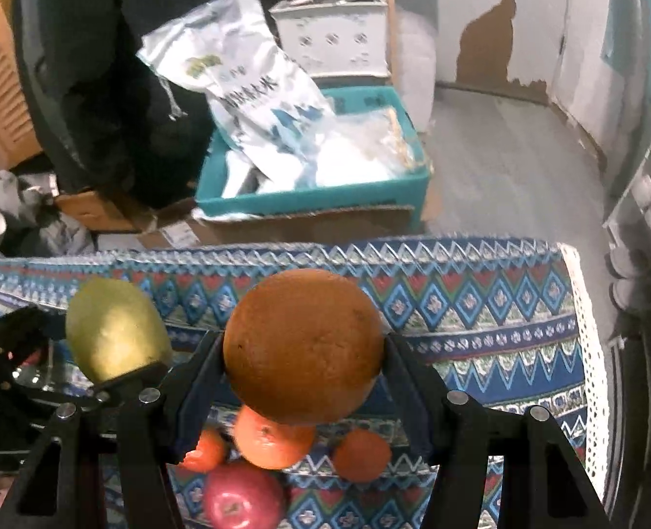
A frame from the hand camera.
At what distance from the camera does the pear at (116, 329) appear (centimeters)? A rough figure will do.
13 centimeters
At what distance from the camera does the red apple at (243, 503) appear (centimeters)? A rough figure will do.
16 centimeters
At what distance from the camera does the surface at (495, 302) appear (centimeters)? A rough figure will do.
27 centimeters
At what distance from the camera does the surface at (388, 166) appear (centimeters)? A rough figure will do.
42 centimeters
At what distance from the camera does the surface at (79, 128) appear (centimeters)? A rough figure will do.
36 centimeters
